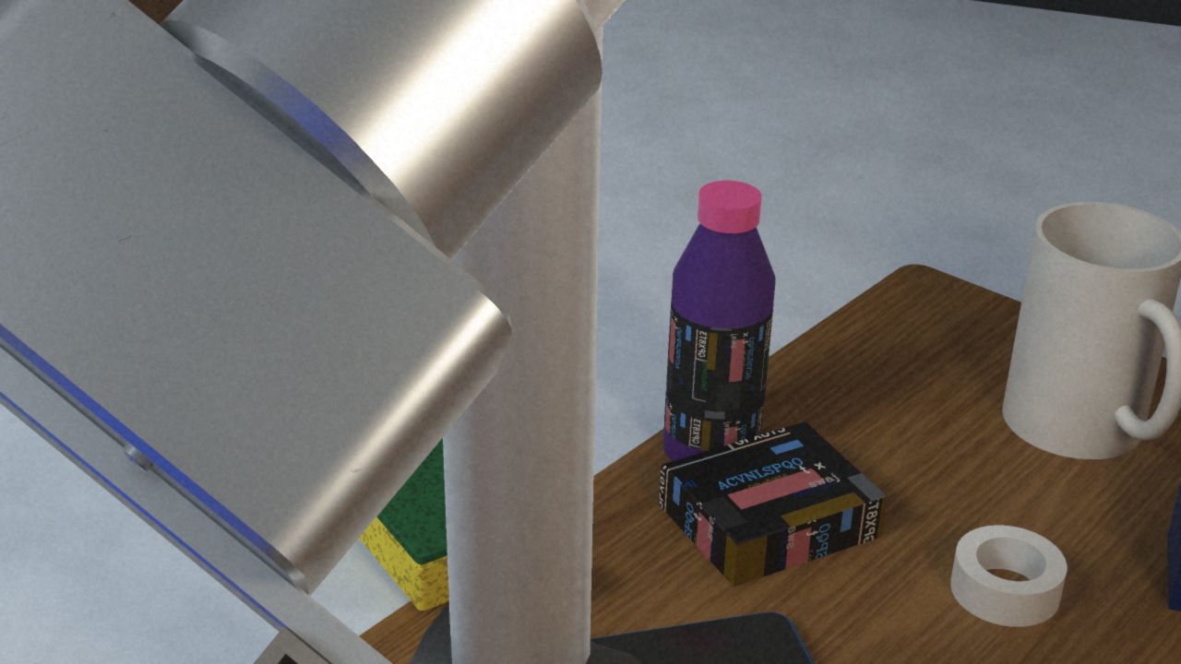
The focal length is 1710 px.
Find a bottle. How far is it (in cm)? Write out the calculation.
Location: (719, 326)
Opposite edges: (712, 448), (731, 181)
Apparent size = √((731 − 712)² + (448 − 181)²) = 268 px
Actual size ≈ 13.7 cm
Depth = focal length × actual size / apparent size = 1710 × 13.7 / 268 = 87.4 cm
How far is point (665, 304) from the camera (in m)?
1.02
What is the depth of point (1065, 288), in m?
0.85
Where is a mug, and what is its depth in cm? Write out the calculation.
Location: (1096, 332)
Opposite edges: (1082, 458), (1127, 207)
Apparent size = √((1127 − 1082)² + (458 − 207)²) = 255 px
Actual size ≈ 13.4 cm
Depth = focal length × actual size / apparent size = 1710 × 13.4 / 255 = 89.9 cm
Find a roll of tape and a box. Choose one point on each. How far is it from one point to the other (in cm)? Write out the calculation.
Roll of tape: at (1004, 593), depth ≈ 77.1 cm
Box: at (771, 503), depth ≈ 81.1 cm
Offset in the image plane ≈ 10.7 cm
Depth offset = 81.1 − 77.1 = 4.0 cm
Distance = √(offset in the image plane² + depth offset²) = √(10.7² + 4.0²) = 11.4 cm
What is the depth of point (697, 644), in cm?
75.3
